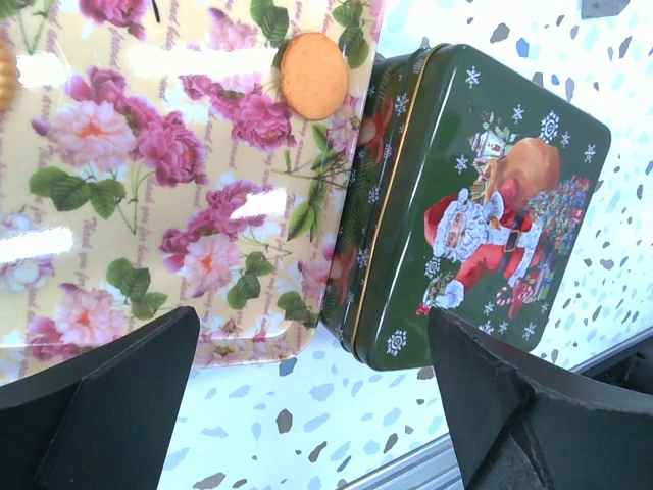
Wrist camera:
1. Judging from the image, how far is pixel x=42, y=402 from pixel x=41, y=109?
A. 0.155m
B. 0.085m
A
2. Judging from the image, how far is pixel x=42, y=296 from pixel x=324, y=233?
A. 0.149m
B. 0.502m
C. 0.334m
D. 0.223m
A
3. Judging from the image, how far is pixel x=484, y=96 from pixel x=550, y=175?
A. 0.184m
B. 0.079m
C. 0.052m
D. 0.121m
B
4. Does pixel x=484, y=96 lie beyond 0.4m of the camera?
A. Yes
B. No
B
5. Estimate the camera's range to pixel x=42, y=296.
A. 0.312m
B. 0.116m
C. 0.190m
C
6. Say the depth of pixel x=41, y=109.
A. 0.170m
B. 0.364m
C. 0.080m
A
